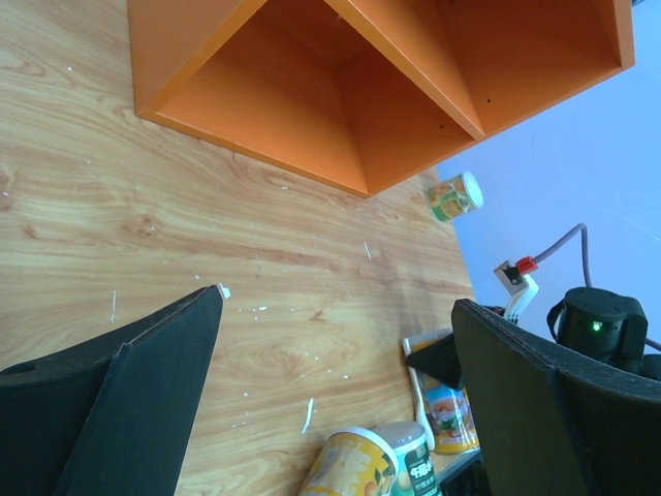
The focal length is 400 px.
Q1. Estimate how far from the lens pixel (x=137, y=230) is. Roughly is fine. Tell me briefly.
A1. From where the picture was taken, pixel (x=137, y=230) is about 30 centimeters away.

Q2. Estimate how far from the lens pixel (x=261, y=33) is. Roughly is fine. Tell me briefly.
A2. From where the picture was taken, pixel (x=261, y=33) is about 51 centimeters away.

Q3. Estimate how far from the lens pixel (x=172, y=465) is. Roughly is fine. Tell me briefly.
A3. From where the picture was taken, pixel (x=172, y=465) is about 11 centimeters away.

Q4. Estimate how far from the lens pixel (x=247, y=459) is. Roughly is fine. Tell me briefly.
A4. From where the picture was taken, pixel (x=247, y=459) is about 31 centimeters away.

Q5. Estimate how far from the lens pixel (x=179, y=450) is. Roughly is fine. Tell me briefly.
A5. From where the picture was taken, pixel (x=179, y=450) is about 12 centimeters away.

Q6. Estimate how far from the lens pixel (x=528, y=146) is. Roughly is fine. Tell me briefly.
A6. From where the picture was taken, pixel (x=528, y=146) is about 86 centimeters away.

